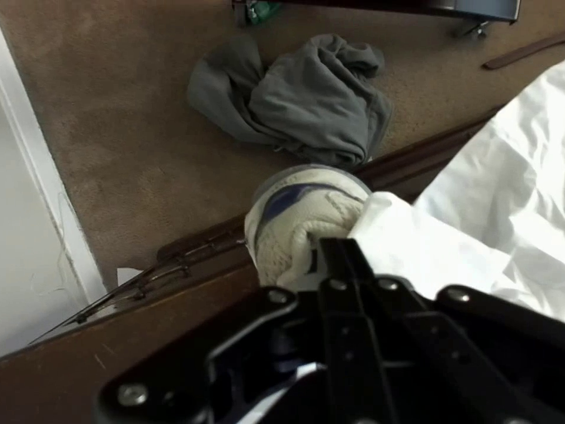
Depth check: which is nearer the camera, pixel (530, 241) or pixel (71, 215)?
That would be pixel (530, 241).
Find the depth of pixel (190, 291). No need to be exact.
It's roughly 305 millimetres from the lens.
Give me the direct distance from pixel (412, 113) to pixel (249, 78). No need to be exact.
The distance is about 389 millimetres.
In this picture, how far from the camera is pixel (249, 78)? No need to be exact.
It's about 987 millimetres away.
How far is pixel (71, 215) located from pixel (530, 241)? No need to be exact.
It's about 1119 millimetres.
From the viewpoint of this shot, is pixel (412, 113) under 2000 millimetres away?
Yes.
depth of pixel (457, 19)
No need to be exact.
Roughly 1007 millimetres.
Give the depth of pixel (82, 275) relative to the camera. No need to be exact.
The camera is 1096 millimetres from pixel (82, 275).
